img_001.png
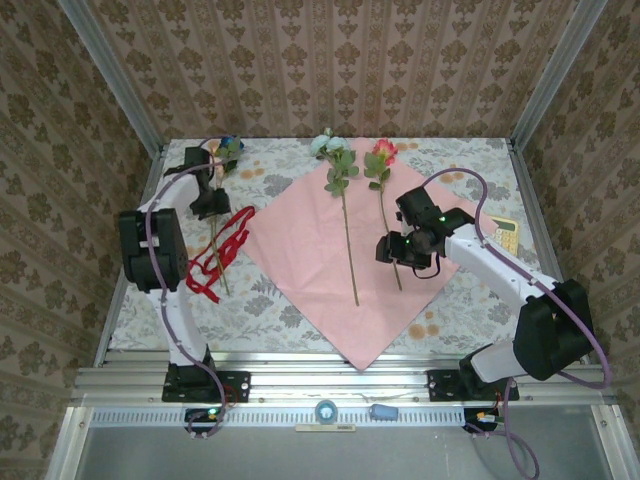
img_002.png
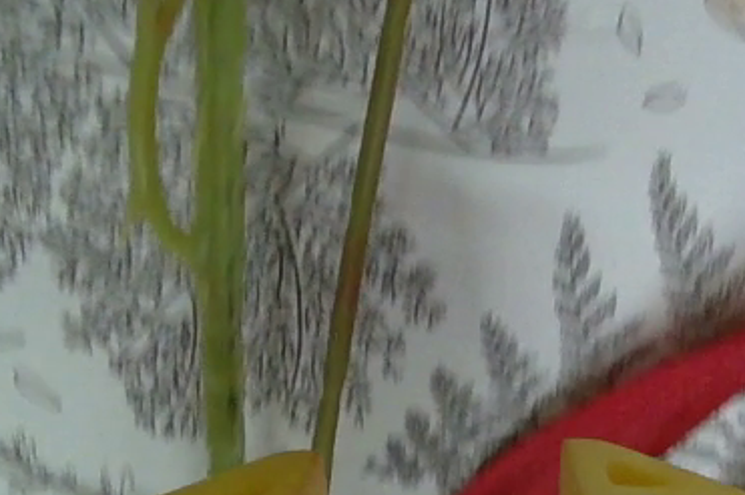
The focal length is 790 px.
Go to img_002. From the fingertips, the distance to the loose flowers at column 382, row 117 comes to 5.7 centimetres.
